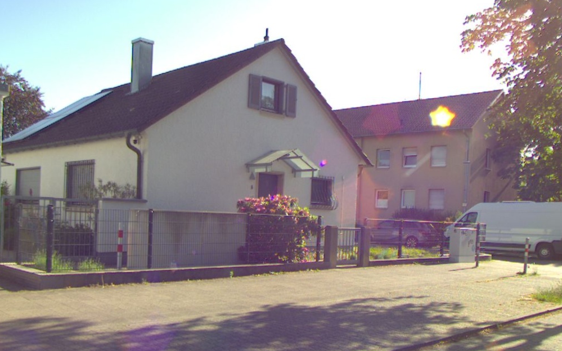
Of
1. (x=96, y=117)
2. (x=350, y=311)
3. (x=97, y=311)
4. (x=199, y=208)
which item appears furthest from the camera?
(x=96, y=117)

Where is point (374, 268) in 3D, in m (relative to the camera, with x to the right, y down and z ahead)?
(2.27, 2.21, 13.98)

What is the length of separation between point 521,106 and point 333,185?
21.3 feet

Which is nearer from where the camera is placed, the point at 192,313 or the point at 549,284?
the point at 192,313

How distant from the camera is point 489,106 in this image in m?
14.0

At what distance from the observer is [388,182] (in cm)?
4036

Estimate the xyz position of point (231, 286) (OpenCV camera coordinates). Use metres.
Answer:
(-0.88, 1.88, 9.72)

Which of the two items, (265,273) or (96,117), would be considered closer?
(265,273)

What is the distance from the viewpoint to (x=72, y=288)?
8351 millimetres

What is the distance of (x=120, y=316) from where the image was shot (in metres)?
6.77

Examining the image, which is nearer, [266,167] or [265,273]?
[265,273]

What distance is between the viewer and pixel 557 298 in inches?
417

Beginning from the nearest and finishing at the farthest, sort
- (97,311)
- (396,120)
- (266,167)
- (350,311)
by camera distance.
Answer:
(97,311) → (350,311) → (266,167) → (396,120)

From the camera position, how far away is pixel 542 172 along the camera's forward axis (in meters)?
36.0

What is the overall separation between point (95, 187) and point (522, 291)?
30.0 feet

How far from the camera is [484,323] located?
7907mm

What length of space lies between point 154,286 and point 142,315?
2.24m

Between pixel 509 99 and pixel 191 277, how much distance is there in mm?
8767

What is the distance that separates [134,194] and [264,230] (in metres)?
3.32

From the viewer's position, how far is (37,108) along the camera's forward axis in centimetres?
4774

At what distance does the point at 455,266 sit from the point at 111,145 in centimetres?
970

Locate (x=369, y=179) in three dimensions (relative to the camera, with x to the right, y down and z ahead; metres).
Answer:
(6.28, 0.31, 41.30)

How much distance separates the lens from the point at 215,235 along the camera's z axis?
40.0 ft
